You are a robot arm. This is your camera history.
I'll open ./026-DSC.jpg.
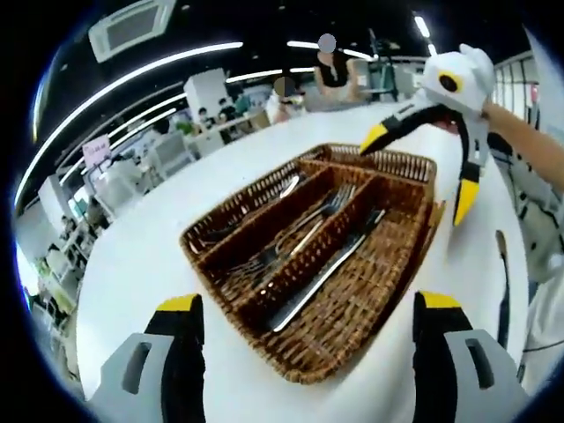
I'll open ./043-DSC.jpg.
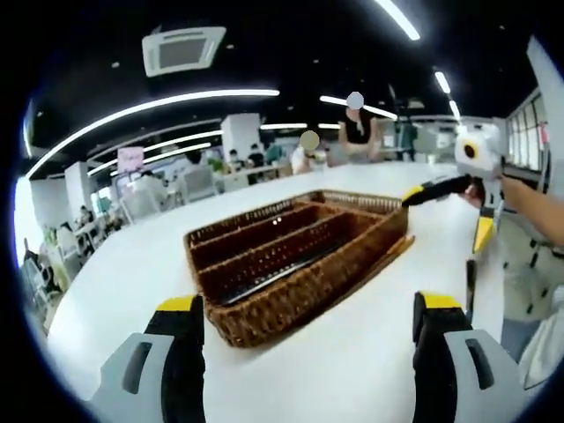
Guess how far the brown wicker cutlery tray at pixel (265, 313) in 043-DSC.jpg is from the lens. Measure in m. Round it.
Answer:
0.14
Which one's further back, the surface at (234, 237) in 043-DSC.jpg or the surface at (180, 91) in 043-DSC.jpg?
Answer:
surface at (180, 91) in 043-DSC.jpg
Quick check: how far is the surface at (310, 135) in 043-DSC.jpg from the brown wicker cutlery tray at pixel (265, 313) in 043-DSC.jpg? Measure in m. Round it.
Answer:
1.87
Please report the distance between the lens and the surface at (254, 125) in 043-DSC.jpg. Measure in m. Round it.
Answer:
3.89
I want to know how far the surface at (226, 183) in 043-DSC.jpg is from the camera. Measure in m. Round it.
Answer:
2.37
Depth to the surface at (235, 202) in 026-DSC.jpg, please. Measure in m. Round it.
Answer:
0.29
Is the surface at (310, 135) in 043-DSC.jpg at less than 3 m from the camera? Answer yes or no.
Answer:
Yes.
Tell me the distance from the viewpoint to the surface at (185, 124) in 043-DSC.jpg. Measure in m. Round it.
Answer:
3.42
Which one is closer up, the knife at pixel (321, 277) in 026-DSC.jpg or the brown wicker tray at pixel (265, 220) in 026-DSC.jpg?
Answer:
knife
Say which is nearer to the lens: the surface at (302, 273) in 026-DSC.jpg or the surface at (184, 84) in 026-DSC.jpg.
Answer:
surface at (302, 273) in 026-DSC.jpg
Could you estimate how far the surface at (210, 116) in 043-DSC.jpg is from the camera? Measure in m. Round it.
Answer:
3.56
